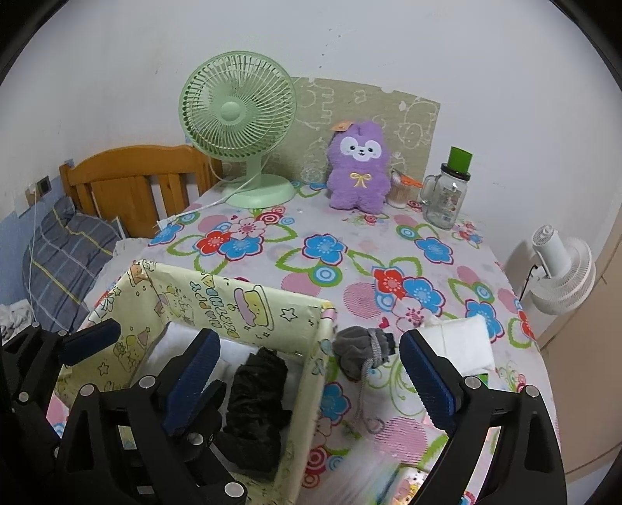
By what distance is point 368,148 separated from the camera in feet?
1.545

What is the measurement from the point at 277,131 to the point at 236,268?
253 millimetres

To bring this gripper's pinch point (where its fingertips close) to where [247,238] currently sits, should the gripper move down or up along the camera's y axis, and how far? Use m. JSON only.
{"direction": "up", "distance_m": 0.086}

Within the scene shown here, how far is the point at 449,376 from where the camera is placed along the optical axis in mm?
72

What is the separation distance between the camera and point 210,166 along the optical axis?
0.579m

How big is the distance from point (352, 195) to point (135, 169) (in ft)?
2.352

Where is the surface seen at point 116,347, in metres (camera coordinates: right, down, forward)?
(-0.182, 0.077, 0.162)

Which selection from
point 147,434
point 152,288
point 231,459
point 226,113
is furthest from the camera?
point 226,113

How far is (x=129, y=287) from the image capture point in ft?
0.606

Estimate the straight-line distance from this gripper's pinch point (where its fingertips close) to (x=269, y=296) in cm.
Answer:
6.6

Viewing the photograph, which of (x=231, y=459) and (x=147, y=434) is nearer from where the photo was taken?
(x=147, y=434)

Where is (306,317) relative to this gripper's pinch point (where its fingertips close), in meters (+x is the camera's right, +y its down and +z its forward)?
(-0.003, 0.004, 0.061)

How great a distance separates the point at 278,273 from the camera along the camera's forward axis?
0.347 m

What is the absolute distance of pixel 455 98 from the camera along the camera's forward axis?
40.5 centimetres

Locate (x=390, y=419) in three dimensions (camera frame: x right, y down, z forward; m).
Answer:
(0.082, 0.153, 0.193)

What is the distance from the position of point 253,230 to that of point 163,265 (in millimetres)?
247

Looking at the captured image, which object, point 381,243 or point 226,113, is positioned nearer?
point 226,113

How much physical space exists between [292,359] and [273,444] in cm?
9.5

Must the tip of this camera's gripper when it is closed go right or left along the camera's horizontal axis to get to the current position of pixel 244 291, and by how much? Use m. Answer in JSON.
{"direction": "left", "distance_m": 0.053}

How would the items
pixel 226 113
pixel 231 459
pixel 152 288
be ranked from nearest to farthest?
pixel 231 459 < pixel 152 288 < pixel 226 113

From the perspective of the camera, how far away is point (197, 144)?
381mm

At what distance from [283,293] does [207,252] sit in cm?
24.4

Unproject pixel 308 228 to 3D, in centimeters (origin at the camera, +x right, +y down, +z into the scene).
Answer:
(0.0, -7.1, 44.5)

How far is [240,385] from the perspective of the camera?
0.178m

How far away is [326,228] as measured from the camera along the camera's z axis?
0.447m

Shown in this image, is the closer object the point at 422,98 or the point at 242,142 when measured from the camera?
the point at 242,142

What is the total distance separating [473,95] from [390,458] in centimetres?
74.1
